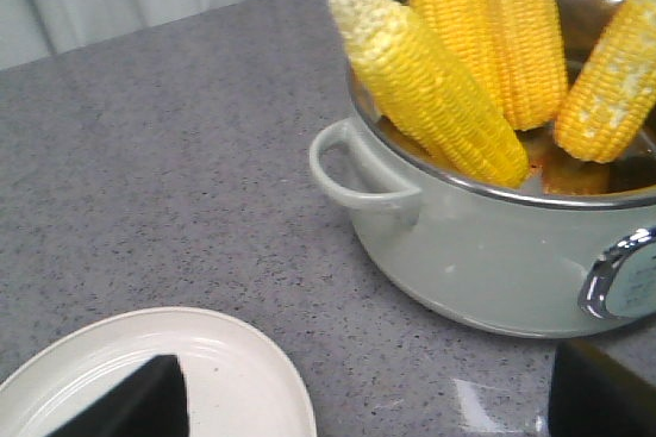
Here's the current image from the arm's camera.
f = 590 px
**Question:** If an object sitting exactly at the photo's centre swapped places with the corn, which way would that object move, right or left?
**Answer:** right

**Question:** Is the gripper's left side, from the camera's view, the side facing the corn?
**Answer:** no

